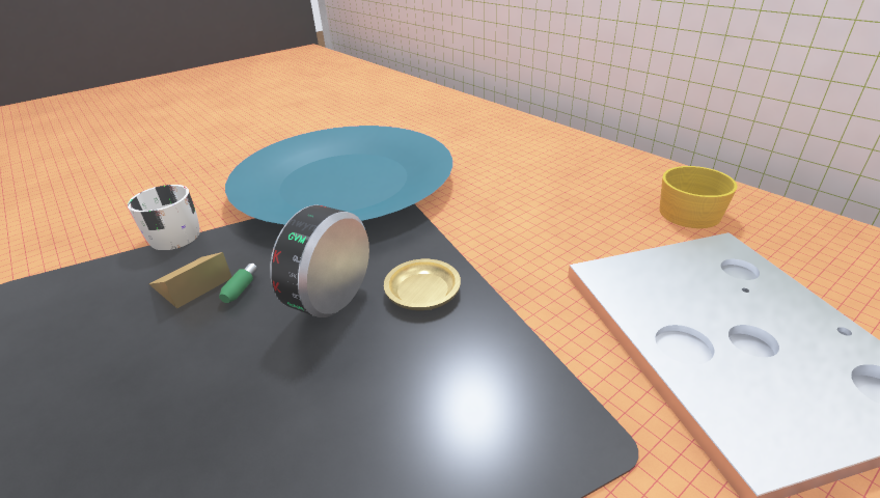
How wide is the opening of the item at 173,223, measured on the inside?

51 mm

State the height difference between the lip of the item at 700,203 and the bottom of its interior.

34 mm

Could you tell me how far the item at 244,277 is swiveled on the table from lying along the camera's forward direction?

15°

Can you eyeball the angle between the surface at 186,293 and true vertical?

0°

